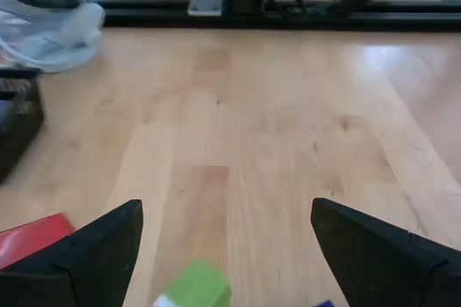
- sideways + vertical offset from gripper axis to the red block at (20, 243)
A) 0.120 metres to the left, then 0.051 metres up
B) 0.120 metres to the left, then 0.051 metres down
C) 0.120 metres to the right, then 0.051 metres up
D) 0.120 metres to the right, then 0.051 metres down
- B) 0.120 metres to the left, then 0.051 metres down
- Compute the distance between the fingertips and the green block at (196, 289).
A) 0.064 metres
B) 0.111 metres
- A) 0.064 metres
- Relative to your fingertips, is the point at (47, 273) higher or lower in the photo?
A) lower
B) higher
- A) lower
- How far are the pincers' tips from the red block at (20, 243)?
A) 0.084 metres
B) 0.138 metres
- B) 0.138 metres
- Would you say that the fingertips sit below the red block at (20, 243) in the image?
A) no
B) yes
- A) no
